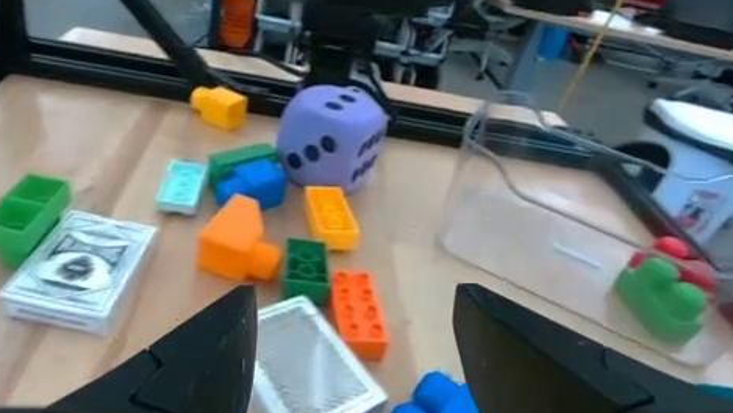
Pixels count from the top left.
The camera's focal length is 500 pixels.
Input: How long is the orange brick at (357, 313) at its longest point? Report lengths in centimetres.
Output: 7 centimetres.
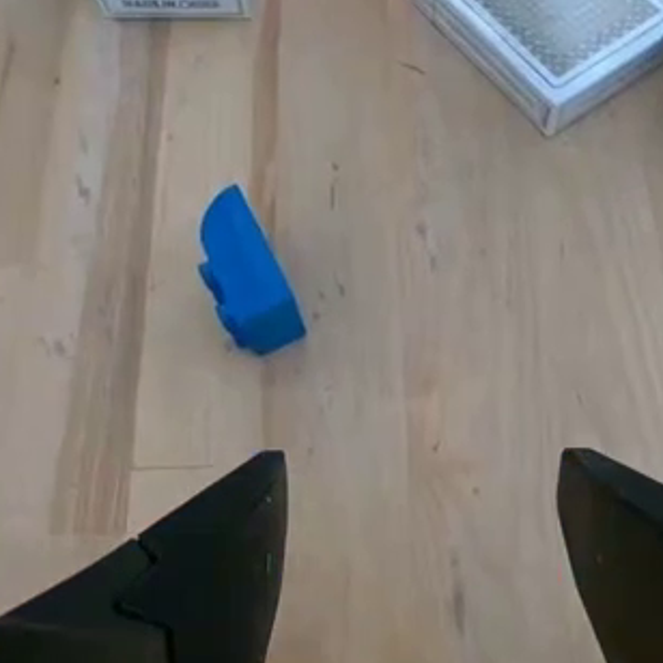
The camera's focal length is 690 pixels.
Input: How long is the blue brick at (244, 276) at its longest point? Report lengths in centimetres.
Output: 5 centimetres.
